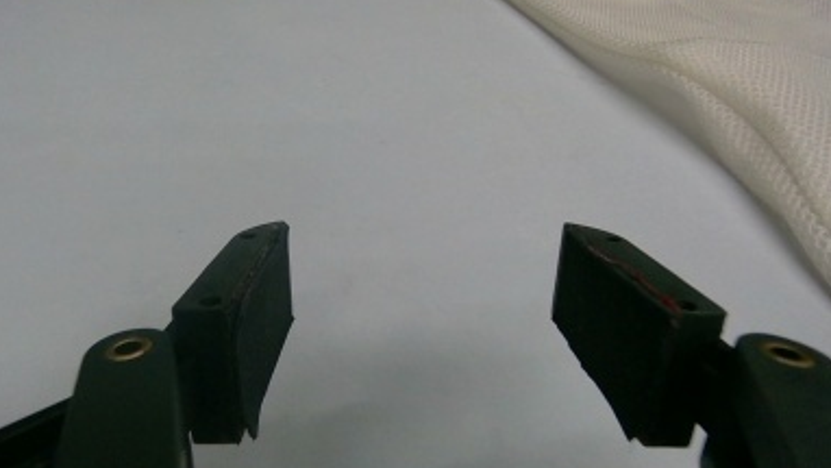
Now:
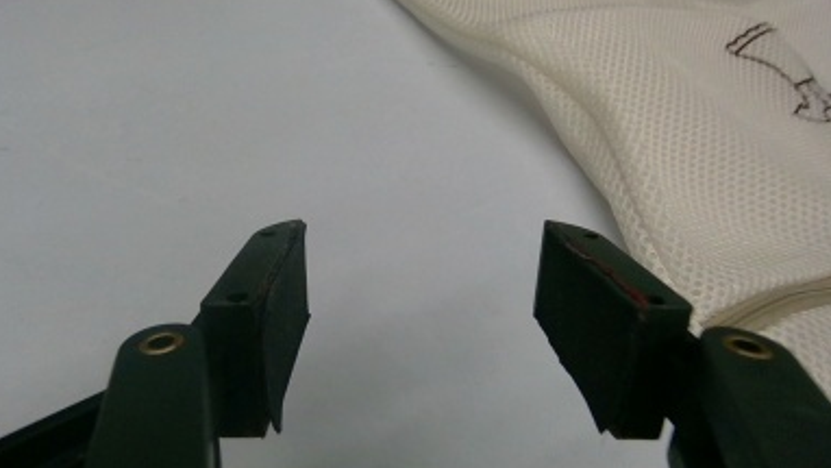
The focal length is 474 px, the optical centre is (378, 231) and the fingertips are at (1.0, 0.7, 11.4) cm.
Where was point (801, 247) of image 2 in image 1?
out of view
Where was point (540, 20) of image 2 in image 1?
[701, 44]
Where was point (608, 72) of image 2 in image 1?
[772, 92]
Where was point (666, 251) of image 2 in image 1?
out of view
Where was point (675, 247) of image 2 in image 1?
out of view
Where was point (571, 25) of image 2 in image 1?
[730, 51]
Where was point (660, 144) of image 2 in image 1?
out of view
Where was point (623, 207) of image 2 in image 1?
[802, 219]
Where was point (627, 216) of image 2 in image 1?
[808, 227]
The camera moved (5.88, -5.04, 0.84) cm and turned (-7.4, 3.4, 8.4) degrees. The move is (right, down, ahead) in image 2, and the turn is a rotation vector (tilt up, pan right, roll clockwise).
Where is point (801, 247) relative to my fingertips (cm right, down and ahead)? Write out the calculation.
In image 1: out of view, so can't triangulate
Estimated depth ≈ 19.0 cm
Right of the camera ≈ 17.2 cm
Down from the camera ≈ 0.6 cm
Offset = (right, down, depth) − fingertips = (17.2, 0.6, 19.0) − (1.0, 0.7, 11.4) = (16.2, -0.1, 7.6) cm
If I closed now, would that point be between the fingertips? no
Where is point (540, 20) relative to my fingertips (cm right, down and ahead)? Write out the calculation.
In image 1: (701, 44)
Lens distortion: small
With the camera's turn undone = (701, 44) rotated by (7.4, -3.4, -8.4) degrees = (646, -68)
Parallax in x = 646 − 540 = 106 px
Pixels from centre = 646 − 378 = 268 px
Depth = (focal length × move right − pixels from centre × move ahead) / parallax = (474 × 5.88 − 268 × 0.84) / 106 = (2787.12 − 225.12) / 106 = 2562 / 106 = 24.2 cm
Right of the camera = (x − centre x) × depth / focal length = (540 − 378) × 24.2 / 474 = 8.3 cm
Down from the camera = (y − centre y) × depth / focal length = (20 − 231) × 24.2 / 474 = -10.8 cm
Offset = (right, down, depth) − fingertips = (8.3, -10.8, 24.2) − (1.0, 0.7, 11.4) = (7.3, -11.5, 12.8) cm
If I closed now, would that point be between the fingertips? no
